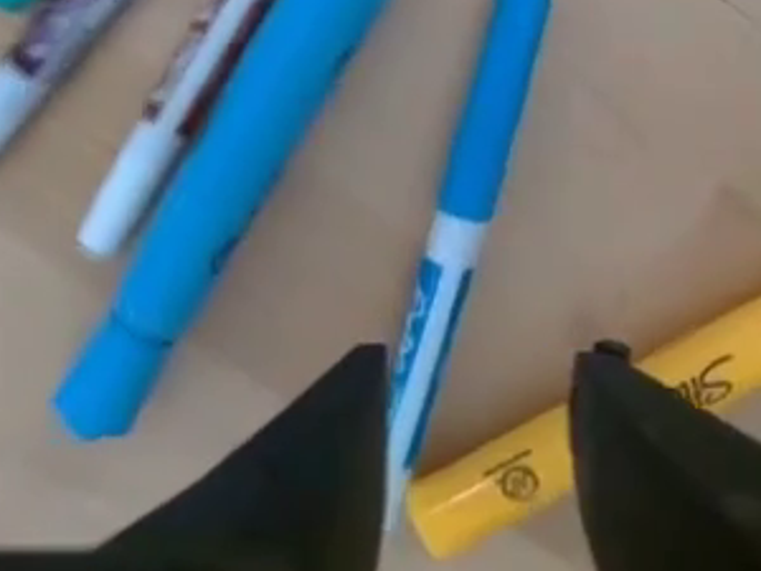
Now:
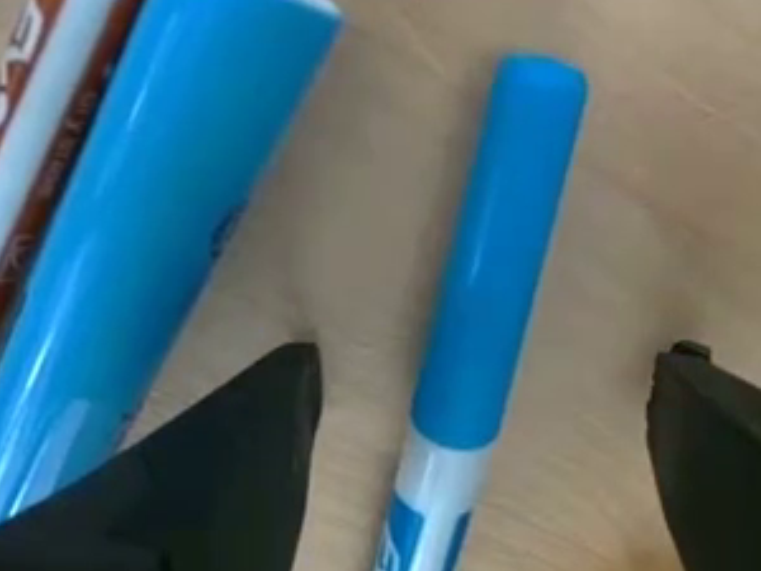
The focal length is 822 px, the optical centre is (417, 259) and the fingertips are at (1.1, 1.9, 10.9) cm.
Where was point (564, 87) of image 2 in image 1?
out of view
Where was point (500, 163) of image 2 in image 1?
[499, 39]
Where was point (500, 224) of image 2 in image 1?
[497, 76]
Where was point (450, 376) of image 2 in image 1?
[463, 173]
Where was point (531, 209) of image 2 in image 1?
[515, 69]
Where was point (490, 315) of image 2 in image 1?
[489, 132]
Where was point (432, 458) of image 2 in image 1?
[450, 227]
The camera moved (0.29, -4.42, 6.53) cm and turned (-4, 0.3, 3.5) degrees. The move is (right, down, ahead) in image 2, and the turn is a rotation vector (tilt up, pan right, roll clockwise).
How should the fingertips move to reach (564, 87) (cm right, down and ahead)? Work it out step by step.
Same point in image 1: out of view, so can't triangulate
Estimated depth: about 9.1 cm
Right of the camera = (x - centre x) * depth / focal length = (564 - 417) * 9.1 / 822 = 1.6 cm
Down from the camera = (y - centre y) * depth / focal length = (87 - 259) * 9.1 / 822 = -1.9 cm
Offset = (right, down, depth) - fingertips = (1.6, -1.9, 9.1) - (1.1, 1.9, 10.9) = (0.5, -3.8, -1.8) cm
Between the fingers? no
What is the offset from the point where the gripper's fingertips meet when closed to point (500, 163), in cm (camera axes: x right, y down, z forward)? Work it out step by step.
Same point in image 1: (499, 39)
Lens distortion: small
Without the rotation = (499, 39) rotated by (4, -0.3, -3.5) degrees = (481, -28)
Shift in y = -28 - 163 = -191 px
Pixels from centre = -28 - 259 = -287 px
Depth = (focal length * move down - pixels from centre * move ahead) / shift = (822 * (-4.42) - (-287) * 6.53) / (-191) = (-3633.24 - (-1874.11)) / (-191) = -1759.13 / (-191) = 9.2 cm
Right of the camera = (x - centre x) * depth / focal length = (500 - 417) * 9.2 / 822 = 0.9 cm
Down from the camera = (y - centre y) * depth / focal length = (163 - 259) * 9.2 / 822 = -1.1 cm
Offset = (right, down, depth) - fingertips = (0.9, -1.1, 9.2) - (1.1, 1.9, 10.9) = (-0.2, -3.0, -1.7) cm
Between the fingers? no
